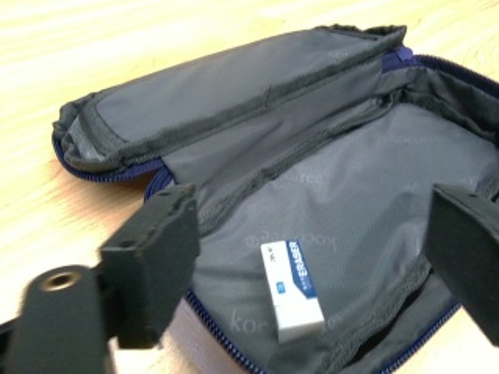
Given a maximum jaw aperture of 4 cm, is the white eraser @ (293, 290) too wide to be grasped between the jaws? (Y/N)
N
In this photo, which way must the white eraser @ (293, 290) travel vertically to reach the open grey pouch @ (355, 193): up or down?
up
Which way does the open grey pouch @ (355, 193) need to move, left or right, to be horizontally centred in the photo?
left
